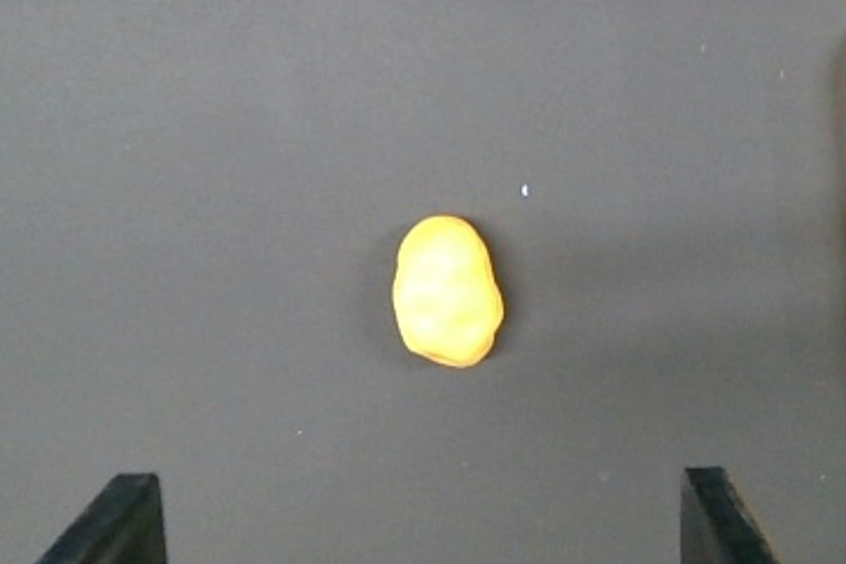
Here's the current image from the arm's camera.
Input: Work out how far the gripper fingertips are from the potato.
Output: 376 millimeters
